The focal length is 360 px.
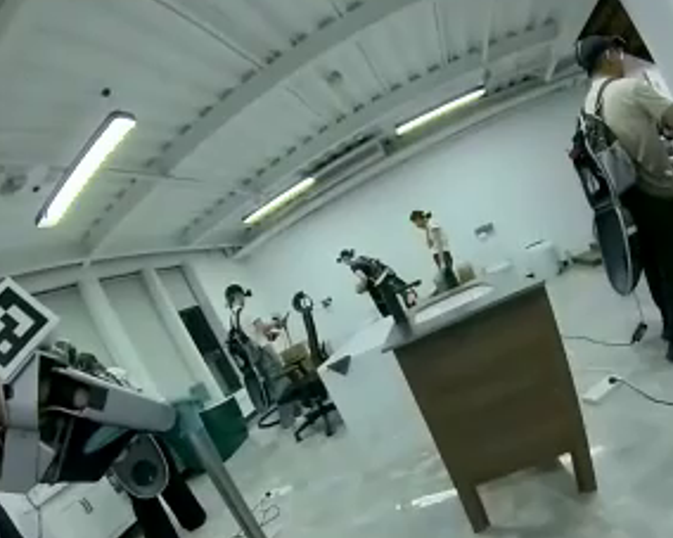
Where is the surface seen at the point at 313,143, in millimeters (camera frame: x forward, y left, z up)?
(4344, 264, 1459)

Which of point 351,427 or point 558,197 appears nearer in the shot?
point 351,427

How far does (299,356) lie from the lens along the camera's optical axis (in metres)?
3.042

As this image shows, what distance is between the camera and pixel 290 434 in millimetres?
3109

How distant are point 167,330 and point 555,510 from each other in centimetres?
460.4

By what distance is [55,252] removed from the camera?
3329 millimetres

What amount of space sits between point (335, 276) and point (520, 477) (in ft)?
12.643

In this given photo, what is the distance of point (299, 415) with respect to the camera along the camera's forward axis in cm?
315.9

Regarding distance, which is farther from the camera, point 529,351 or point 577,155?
point 577,155

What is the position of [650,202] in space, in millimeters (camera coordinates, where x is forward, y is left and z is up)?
(1380, -1399, 416)

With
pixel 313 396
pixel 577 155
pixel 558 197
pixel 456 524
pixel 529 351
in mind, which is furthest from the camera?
pixel 558 197

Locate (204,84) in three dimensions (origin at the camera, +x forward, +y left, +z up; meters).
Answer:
(2.725, 0.969, 1.422)

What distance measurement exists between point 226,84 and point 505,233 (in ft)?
11.586

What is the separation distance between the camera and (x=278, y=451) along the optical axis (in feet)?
9.027

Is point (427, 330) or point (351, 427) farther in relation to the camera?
point (351, 427)

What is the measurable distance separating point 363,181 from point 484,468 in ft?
14.266

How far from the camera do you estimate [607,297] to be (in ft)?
8.627

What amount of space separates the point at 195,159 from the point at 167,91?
1043 mm

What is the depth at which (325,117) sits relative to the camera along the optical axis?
4061 mm

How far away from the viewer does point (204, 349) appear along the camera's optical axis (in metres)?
4.621

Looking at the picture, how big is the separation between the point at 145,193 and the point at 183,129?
0.701 meters

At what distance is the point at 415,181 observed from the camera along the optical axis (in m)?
4.756

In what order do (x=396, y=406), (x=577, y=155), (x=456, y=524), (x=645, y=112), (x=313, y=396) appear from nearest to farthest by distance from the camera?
(x=456, y=524) → (x=645, y=112) → (x=577, y=155) → (x=396, y=406) → (x=313, y=396)
